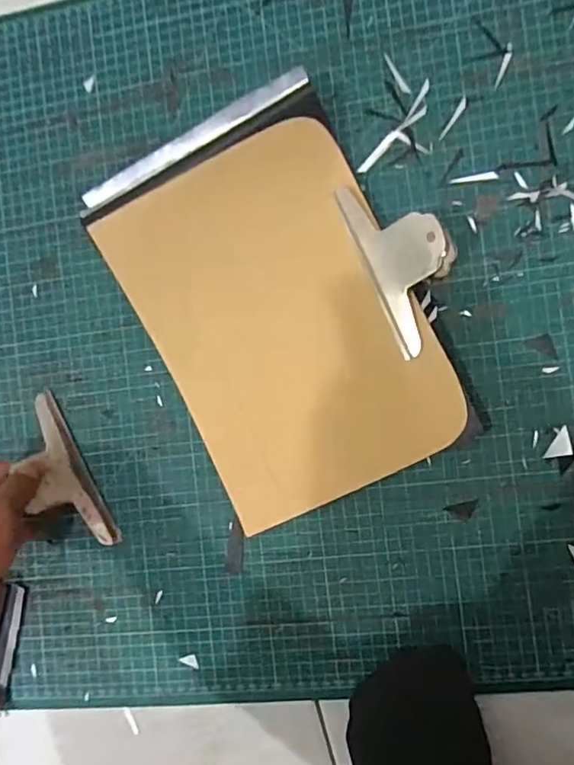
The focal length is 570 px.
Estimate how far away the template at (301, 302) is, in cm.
43.4
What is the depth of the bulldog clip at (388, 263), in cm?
42.2
